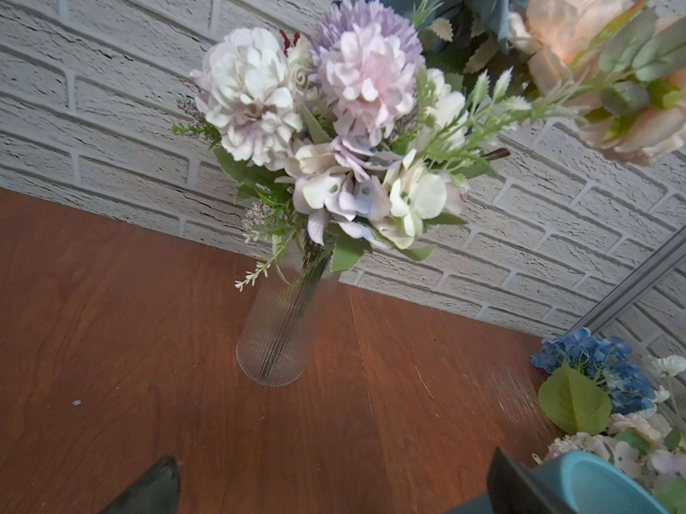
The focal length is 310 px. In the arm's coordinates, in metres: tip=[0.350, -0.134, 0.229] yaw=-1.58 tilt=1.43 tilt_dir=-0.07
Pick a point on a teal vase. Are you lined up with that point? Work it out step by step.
Teal vase: pixel (597, 501)
Going straight down, the gripper lands: below the image
Error right in the image ≈ 0.150 m
Error up in the image ≈ 0.020 m
Image right, in the arm's axes = (cos(yaw), sin(yaw)) = (cos(-1.58), sin(-1.58)) = (-0.009, -1.000)
Image up, in the arm's axes = (-sin(yaw), cos(yaw)) = (1.000, -0.009)
Move = error right * image right + error up * image up = 0.150 * (-0.009, -1.000) + 0.020 * (1.000, -0.009) = (0.019, -0.150) m
Goal = tip + move = (0.350, -0.134) + (0.019, -0.150) = (0.369, -0.284) m
Length of the move = sqrt(0.019^2 + (-0.150)^2) = 0.151 m
Lined up (within 0.02 m)? 0.151 >= 0.02, so no
